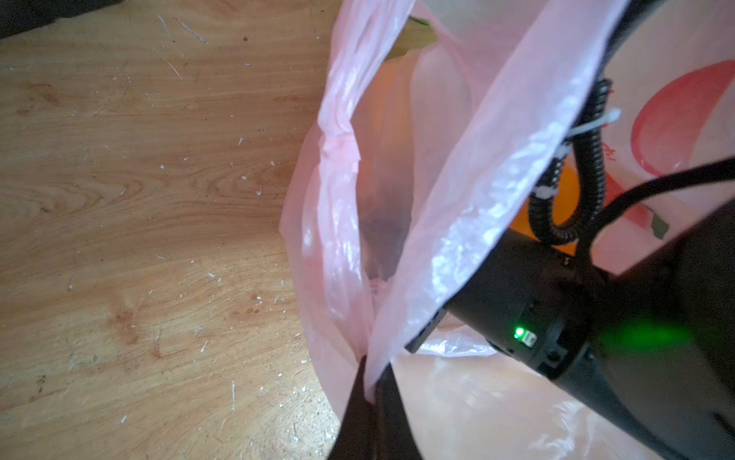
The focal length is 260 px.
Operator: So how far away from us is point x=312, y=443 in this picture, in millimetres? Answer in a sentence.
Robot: In camera coordinates, point x=312, y=443 has a depth of 217 millimetres.
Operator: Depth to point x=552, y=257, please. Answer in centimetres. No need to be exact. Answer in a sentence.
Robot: From the viewpoint of this photo, point x=552, y=257 is 12 centimetres away.
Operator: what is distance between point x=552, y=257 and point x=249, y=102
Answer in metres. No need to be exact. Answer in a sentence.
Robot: As the crow flies, point x=552, y=257 to point x=249, y=102 is 0.26 metres.
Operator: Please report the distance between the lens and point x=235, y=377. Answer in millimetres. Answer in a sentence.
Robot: From the viewpoint of this photo, point x=235, y=377 is 211 millimetres away.
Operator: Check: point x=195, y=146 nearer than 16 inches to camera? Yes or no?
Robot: yes
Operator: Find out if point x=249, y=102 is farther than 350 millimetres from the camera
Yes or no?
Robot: no
